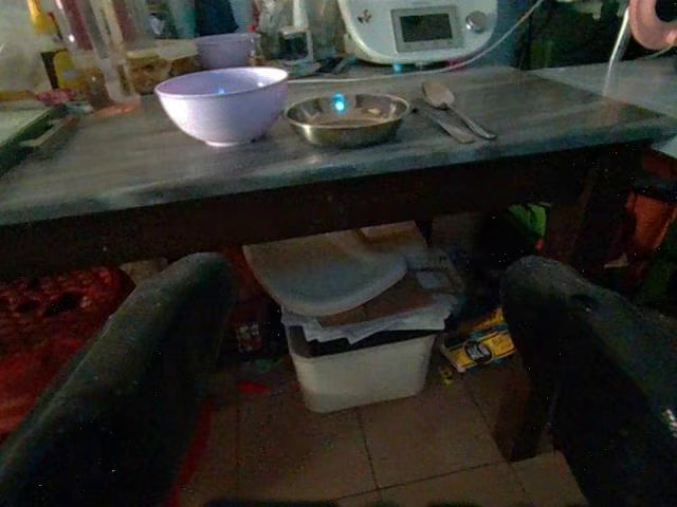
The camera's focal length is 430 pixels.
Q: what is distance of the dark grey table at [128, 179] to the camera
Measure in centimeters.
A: 42.9
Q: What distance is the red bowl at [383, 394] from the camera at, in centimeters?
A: no red bowl visible
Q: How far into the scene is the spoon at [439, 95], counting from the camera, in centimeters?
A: 57.5
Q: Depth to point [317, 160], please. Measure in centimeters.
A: 43.9
